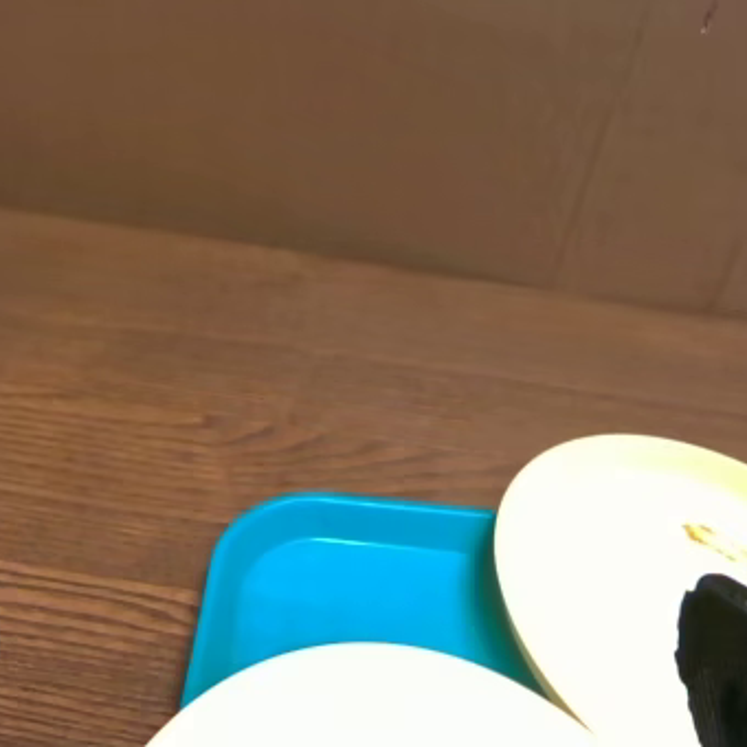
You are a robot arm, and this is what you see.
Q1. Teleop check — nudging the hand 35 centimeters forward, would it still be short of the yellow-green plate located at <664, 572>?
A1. no

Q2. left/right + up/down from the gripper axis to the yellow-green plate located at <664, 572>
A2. right 147 millimeters, down 156 millimeters

